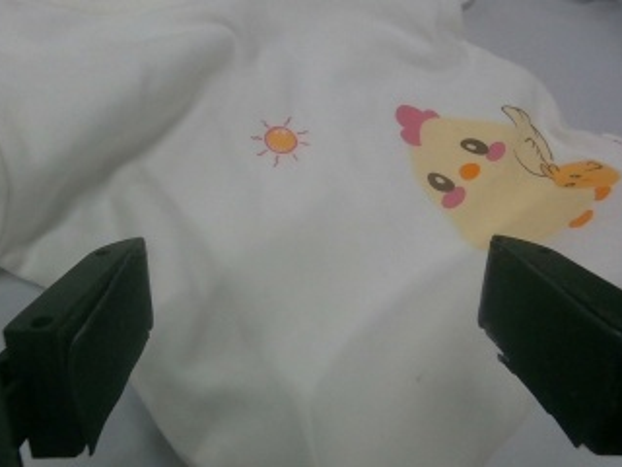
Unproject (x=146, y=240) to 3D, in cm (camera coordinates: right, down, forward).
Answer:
(-5.9, 0.2, 14.6)

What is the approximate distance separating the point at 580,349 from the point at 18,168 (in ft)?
0.49

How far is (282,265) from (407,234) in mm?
57

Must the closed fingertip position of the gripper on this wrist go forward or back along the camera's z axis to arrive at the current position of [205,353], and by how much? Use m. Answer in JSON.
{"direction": "forward", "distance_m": 0.023}

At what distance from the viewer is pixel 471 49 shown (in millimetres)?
252

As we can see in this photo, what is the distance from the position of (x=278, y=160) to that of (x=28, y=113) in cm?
9.4

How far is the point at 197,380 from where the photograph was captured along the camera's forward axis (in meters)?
0.13

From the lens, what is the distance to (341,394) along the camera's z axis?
143 mm

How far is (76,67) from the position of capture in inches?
6.48

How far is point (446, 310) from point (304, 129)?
0.10 metres

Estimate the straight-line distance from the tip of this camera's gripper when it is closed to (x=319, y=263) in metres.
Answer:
0.05

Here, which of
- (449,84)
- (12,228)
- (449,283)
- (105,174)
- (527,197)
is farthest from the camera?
(449,84)

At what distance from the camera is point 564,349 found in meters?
0.08

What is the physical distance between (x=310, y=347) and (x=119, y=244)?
0.08 m

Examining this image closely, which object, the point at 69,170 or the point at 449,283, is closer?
the point at 69,170

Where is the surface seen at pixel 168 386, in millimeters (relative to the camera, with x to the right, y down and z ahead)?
(-45, 48, 129)

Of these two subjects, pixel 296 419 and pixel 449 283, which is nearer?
pixel 296 419

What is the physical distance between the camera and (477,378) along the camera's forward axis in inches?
6.31

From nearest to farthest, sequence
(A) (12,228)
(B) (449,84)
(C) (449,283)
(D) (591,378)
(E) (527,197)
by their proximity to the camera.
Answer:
(D) (591,378) < (A) (12,228) < (C) (449,283) < (E) (527,197) < (B) (449,84)

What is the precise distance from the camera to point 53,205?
0.452 ft

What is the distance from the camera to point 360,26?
0.23 metres

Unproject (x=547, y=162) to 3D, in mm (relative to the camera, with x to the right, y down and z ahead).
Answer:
(122, -37, 230)

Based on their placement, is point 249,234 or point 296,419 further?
point 249,234

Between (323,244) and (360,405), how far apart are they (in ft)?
0.20

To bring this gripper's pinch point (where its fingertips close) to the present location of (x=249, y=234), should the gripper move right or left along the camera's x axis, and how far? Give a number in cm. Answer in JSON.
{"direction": "left", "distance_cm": 2.3}

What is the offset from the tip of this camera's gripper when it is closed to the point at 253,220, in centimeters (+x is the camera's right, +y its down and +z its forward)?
(-2.2, -1.2, 4.8)

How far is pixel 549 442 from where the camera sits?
16.0cm
